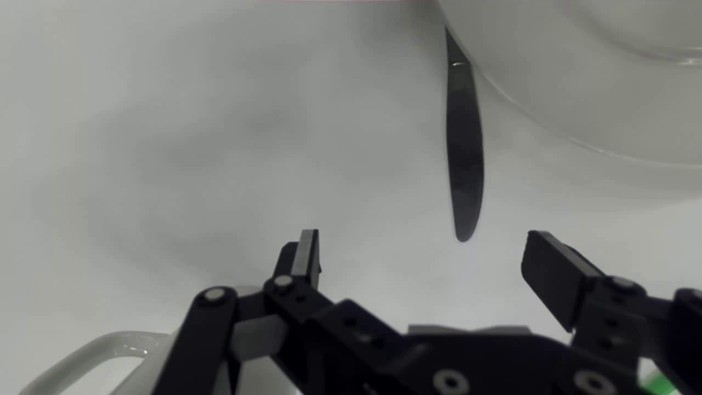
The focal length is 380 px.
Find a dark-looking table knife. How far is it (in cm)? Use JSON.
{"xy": [465, 148], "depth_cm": 18.5}
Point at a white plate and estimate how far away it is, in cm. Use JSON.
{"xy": [614, 99], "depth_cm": 15.5}
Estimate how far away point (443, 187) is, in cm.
19.3
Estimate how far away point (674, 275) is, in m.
0.200
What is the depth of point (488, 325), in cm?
21.8
